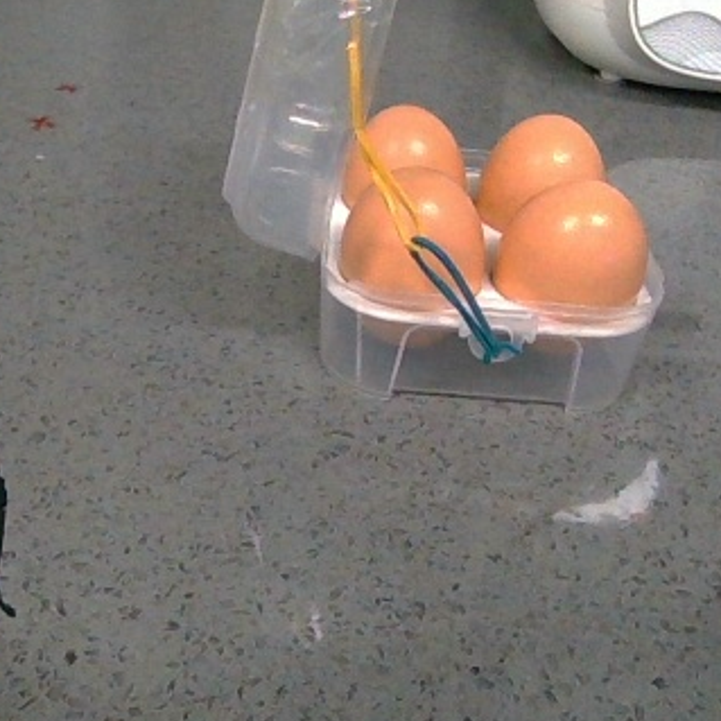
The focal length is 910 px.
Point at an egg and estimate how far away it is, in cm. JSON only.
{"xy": [575, 245], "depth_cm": 24.4}
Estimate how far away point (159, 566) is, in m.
0.211
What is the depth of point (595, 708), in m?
0.185
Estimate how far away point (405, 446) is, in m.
0.250
